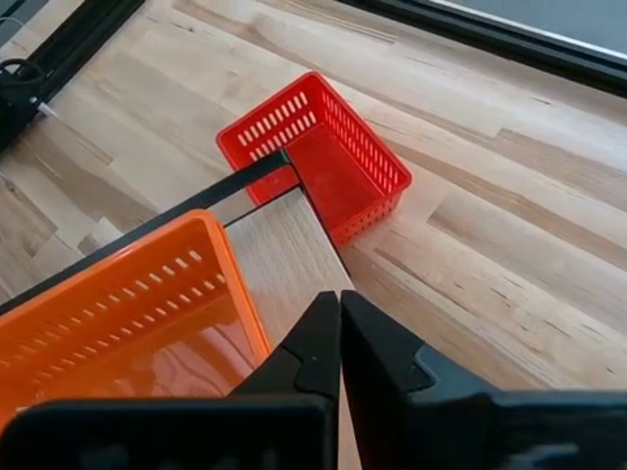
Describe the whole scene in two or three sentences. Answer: A red plastic basket sits on a wooden surface, next to a raised wooden platform with a black edge. A larger orange plastic basket is at the lower left. Black gripper parts fill the bottom of the view.
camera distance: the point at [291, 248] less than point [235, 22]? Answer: yep
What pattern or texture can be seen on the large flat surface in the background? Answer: It has wood grain in joined strips of lighter and darker brown.
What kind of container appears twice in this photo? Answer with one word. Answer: Basket
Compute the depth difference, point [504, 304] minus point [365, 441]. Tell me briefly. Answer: 0.249 metres.
